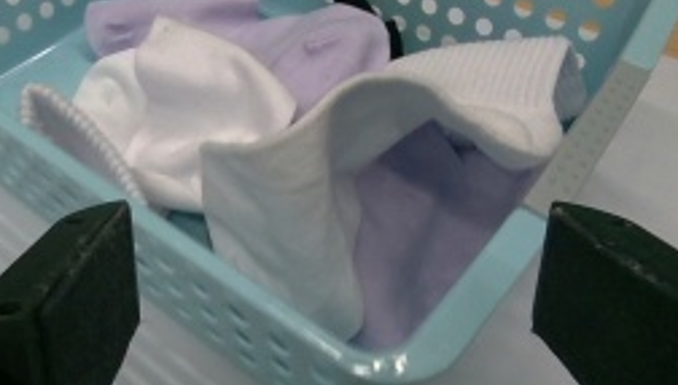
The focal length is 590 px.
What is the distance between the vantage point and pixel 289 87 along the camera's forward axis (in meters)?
0.263

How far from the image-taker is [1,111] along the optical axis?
6.90 inches

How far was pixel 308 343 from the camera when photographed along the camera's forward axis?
0.434 feet

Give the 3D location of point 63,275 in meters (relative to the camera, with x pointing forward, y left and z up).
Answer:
(0.071, 0.035, -0.011)

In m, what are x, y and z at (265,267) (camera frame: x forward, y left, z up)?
(0.198, 0.026, -0.026)

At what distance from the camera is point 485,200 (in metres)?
0.261

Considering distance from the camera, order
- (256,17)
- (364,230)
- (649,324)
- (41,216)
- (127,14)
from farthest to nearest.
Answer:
(256,17), (127,14), (41,216), (364,230), (649,324)

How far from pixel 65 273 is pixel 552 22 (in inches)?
10.12

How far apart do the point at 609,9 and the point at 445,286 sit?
136 millimetres

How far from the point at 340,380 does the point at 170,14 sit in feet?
0.809

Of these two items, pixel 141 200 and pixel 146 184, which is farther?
pixel 146 184

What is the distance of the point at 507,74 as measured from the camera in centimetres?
22.4

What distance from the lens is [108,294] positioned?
0.276 feet

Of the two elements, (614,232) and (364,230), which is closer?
(614,232)

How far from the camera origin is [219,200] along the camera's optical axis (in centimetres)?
19.4

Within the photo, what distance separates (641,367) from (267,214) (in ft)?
0.413

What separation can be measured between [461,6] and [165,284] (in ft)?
0.644

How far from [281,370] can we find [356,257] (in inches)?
2.20

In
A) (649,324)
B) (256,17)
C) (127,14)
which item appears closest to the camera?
(649,324)

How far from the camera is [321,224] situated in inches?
7.45

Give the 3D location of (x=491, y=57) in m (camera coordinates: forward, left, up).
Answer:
(0.230, -0.057, 0.051)

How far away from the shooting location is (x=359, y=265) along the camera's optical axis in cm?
21.8

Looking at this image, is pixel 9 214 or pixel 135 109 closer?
pixel 9 214
